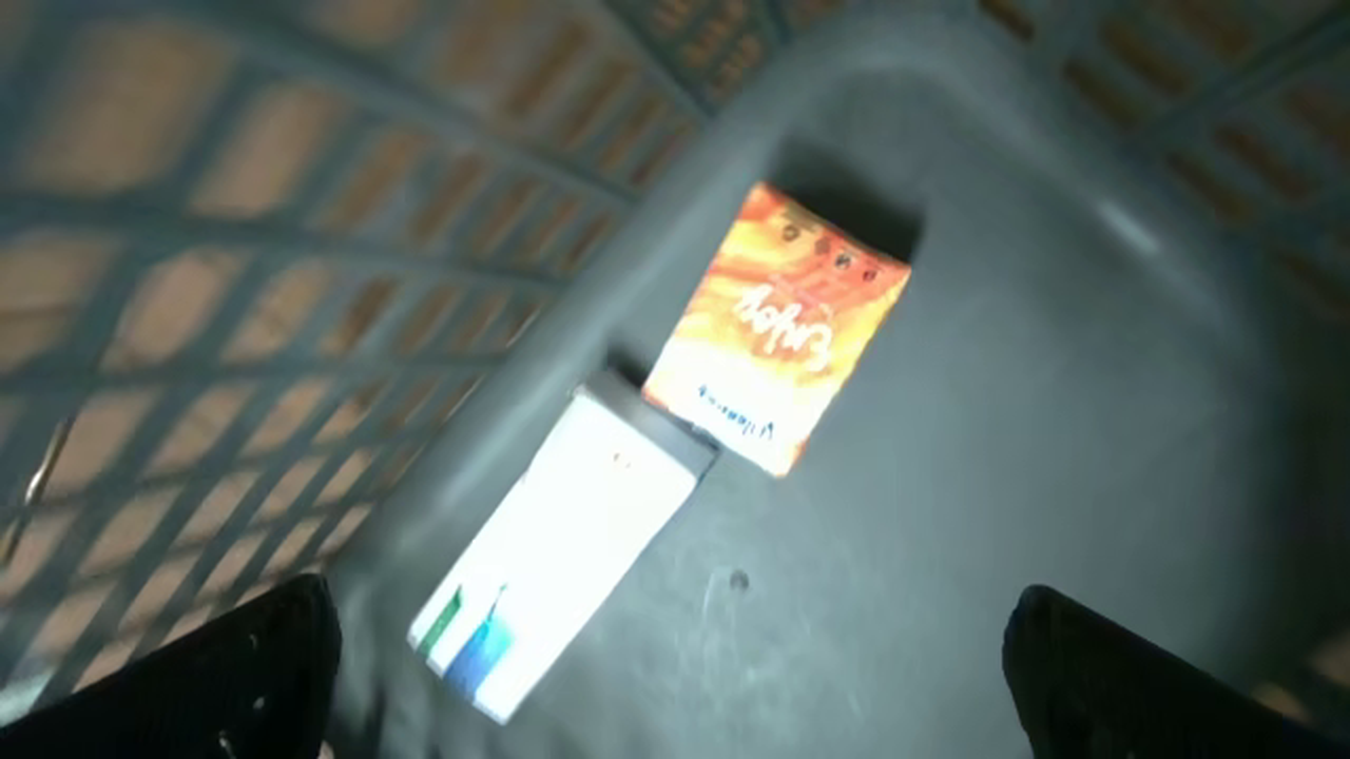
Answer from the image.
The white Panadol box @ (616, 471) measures 4.7 centimetres across.
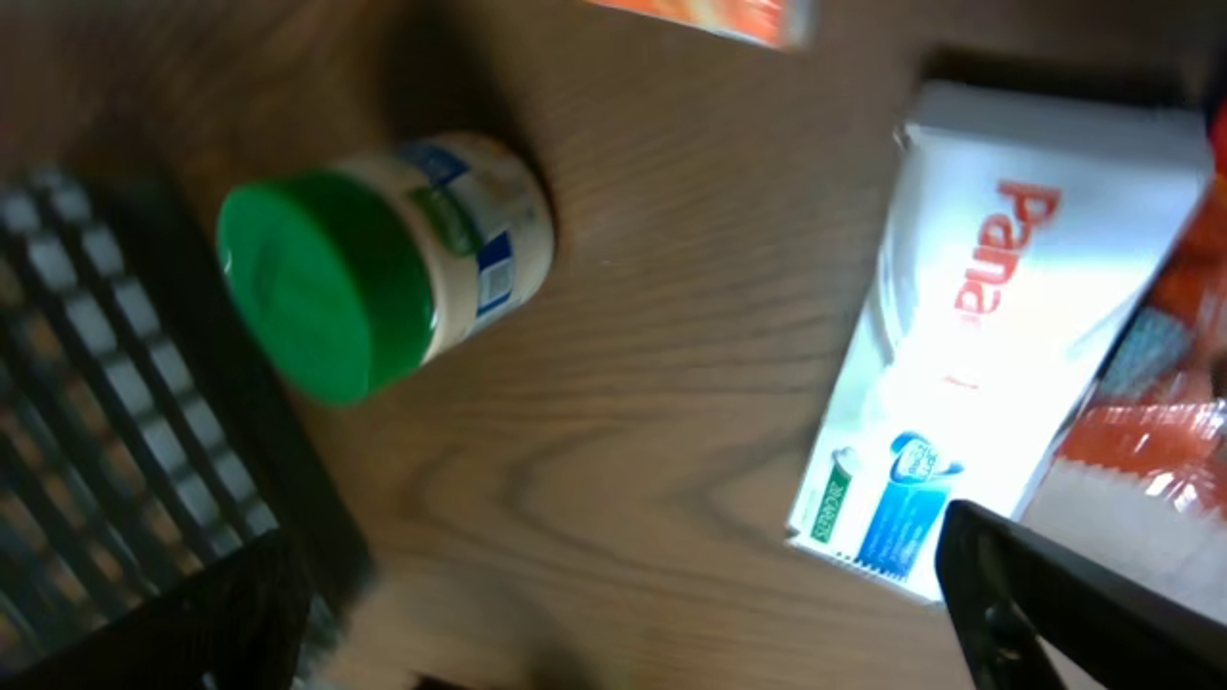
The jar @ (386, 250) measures 6.2 centimetres across.
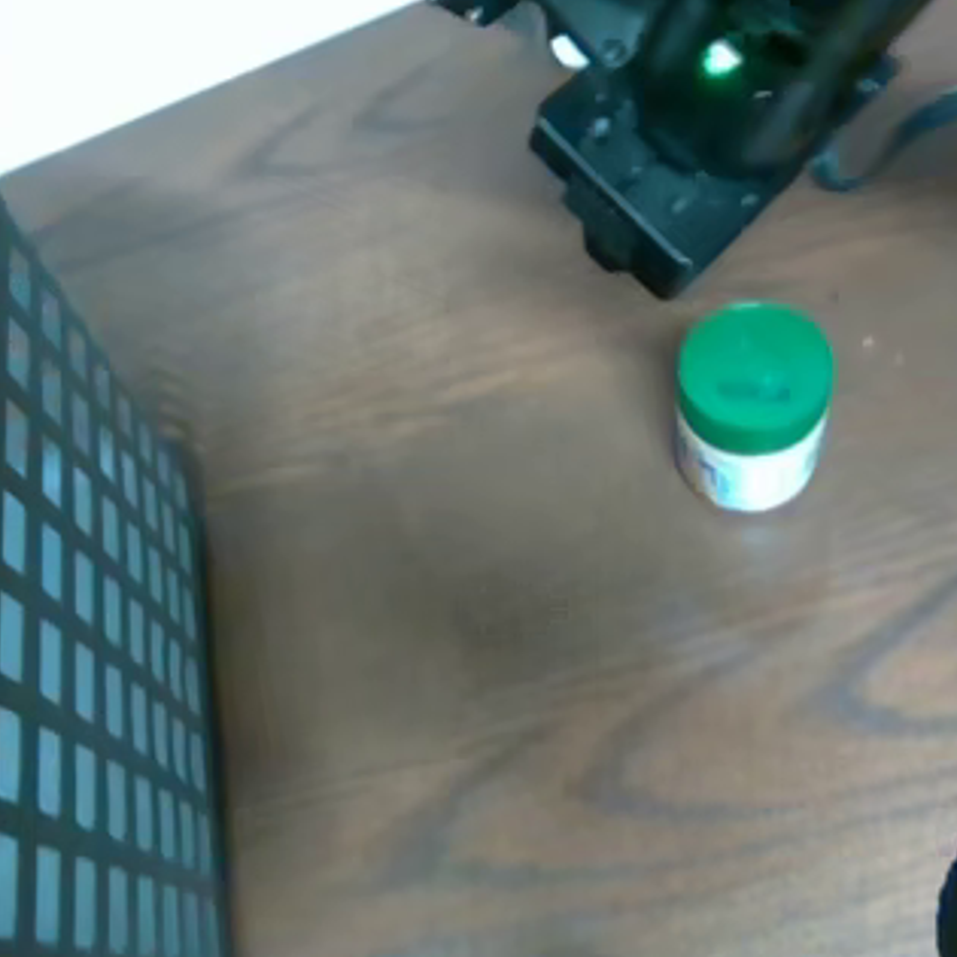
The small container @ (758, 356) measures 6.1 centimetres across.
